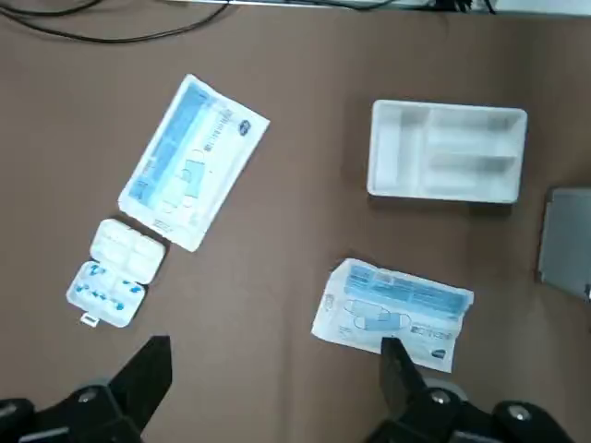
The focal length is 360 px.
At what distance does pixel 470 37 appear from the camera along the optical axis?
0.56 metres

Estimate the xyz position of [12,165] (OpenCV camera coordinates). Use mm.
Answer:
(-461, -99, 576)

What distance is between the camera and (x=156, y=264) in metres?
0.58

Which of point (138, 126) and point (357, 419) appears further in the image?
point (357, 419)

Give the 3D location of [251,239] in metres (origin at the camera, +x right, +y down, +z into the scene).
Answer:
(-0.075, 0.021, 0.590)

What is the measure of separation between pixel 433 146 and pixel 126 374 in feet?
1.87

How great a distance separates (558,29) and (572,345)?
0.52 meters

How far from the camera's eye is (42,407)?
0.61 meters

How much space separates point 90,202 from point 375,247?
47.4 cm

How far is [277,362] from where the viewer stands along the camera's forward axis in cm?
60.8

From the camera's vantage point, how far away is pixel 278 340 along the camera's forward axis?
605 mm

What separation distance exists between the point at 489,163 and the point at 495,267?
0.565ft

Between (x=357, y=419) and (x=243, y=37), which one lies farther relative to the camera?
(x=357, y=419)

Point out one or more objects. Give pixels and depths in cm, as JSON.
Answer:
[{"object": "white partition", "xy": [448, 152], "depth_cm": 57.8}]

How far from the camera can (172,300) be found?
598 mm

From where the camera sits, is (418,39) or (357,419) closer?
(418,39)

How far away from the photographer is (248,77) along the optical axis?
56.7 cm

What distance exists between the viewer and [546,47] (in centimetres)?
56.6
